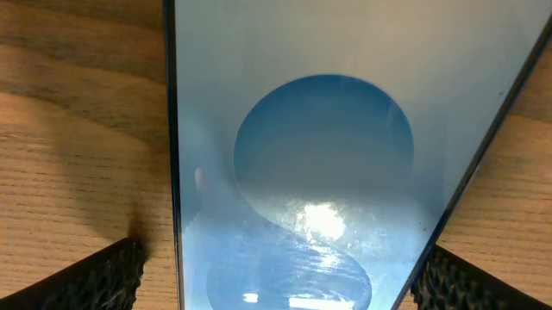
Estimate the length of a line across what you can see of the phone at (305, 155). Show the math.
Actual span ~ 8.7 cm
Opposite edges: (171, 155), (482, 155)
Span in pixels = 482 - 171 = 311 px
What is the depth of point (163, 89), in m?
0.07
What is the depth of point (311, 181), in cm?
8.1
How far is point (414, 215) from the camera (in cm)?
8.6
